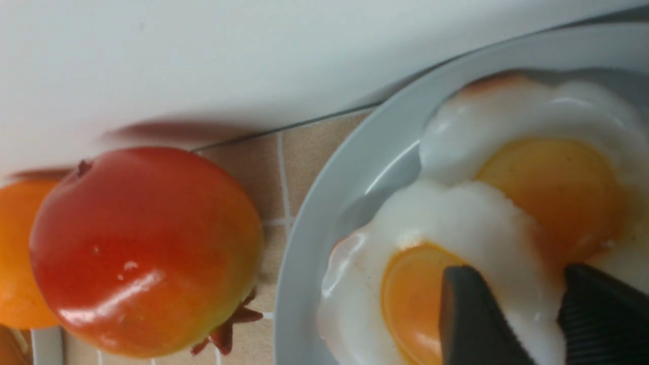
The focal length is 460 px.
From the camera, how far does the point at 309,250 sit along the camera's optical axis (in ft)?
0.55

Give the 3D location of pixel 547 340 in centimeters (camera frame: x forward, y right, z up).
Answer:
(11.2, 5.2, -3.6)

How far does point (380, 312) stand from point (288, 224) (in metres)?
0.06

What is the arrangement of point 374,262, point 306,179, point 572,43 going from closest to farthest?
point 572,43 < point 374,262 < point 306,179

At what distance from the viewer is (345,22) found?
10.0 cm

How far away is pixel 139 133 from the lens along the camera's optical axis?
0.17 meters

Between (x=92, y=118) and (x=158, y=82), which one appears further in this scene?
(x=92, y=118)

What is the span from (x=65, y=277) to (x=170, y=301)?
0.108 ft

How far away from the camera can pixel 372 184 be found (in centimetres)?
15.6

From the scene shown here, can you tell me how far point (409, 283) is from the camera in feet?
0.44

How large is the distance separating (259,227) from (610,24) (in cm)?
12.6

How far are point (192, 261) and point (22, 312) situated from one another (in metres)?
0.13

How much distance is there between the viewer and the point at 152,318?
14.4 cm

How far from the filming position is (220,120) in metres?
0.17

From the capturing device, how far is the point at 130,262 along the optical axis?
0.14 meters

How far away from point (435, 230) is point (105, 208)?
100mm

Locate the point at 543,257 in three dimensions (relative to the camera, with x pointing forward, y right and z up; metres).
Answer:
(0.116, 0.053, -0.017)

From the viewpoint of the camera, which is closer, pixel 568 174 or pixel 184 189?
pixel 568 174

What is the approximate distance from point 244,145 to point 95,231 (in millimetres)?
75

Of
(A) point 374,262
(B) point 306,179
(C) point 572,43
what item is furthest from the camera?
(B) point 306,179

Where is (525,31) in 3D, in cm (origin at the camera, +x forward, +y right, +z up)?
(11.8, 4.9, 4.1)

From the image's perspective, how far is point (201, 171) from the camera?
0.16 metres
